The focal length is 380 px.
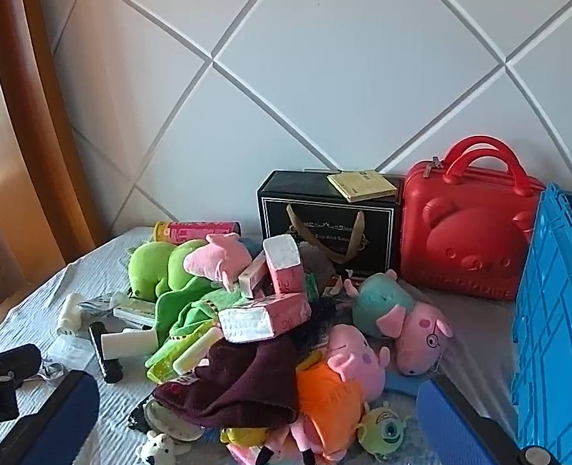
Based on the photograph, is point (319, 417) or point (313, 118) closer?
point (319, 417)

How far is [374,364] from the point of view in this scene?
0.512 metres

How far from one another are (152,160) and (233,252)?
0.393 meters

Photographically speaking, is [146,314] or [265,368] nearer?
[265,368]

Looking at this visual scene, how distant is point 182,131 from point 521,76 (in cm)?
72.0

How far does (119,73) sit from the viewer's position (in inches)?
29.62

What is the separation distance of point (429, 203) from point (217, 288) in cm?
38.4

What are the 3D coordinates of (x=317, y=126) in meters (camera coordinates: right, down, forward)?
(0.065, -0.215, 0.759)

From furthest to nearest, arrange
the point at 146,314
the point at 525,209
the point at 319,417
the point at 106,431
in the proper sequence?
the point at 146,314 → the point at 525,209 → the point at 106,431 → the point at 319,417

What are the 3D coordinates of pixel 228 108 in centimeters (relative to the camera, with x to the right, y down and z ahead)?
(-11.4, -25.8, 76.8)

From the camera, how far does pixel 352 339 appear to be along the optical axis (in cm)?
51.6

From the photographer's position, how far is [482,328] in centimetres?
60.1

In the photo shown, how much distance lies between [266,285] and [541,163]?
0.637 metres

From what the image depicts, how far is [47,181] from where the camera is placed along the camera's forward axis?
0.851 metres

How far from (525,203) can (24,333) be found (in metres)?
1.011

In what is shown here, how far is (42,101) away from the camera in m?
0.746

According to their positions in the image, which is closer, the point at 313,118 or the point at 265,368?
the point at 265,368

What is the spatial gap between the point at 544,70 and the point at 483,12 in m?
0.164

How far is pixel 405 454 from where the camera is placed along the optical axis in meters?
0.437

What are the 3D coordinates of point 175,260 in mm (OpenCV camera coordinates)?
(-192, 48, 653)

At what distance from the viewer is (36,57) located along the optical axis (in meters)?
0.696

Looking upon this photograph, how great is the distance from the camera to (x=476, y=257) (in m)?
0.640

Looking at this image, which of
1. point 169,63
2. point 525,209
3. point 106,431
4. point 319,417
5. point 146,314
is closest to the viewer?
point 319,417
